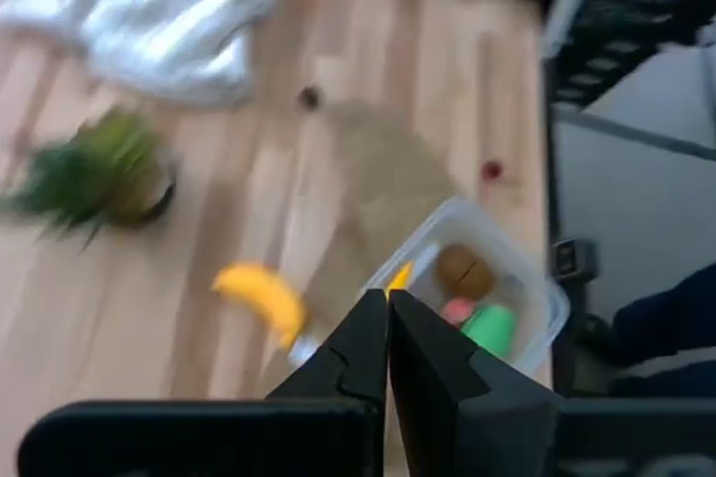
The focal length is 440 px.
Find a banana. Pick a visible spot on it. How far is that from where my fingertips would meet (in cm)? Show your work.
Where the fingertips would meet: at (394, 312), depth: about 11.0 cm
Banana: at (246, 281), depth: about 41.9 cm
Forward = object depth - fingertip depth = 41.9 - 11.0 = 30.9 cm
Right of the fingertips: about -11.2 cm
Down from the fingertips: about 2.5 cm
Straight-line distance = sqrt(forward^2 + right^2 + down^2) = sqrt(30.9^2 + (-11.2)^2 + 2.5^2) = 33.0 cm
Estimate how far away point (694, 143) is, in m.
2.016
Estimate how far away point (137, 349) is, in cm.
40.4
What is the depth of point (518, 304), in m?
0.501
